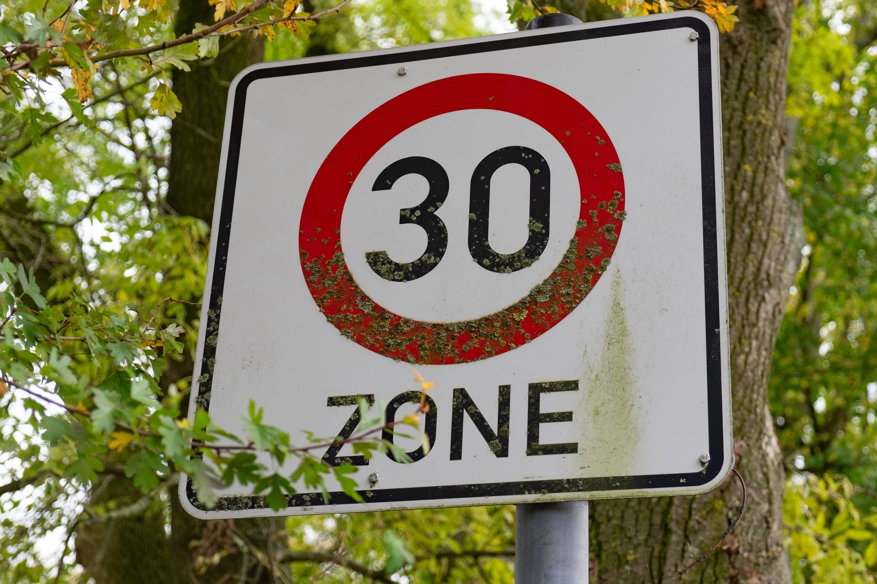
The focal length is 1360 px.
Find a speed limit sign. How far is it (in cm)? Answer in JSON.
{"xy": [479, 267], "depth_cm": 153.4}
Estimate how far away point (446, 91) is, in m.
1.664
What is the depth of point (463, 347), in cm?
149.6
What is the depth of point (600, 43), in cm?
163.6
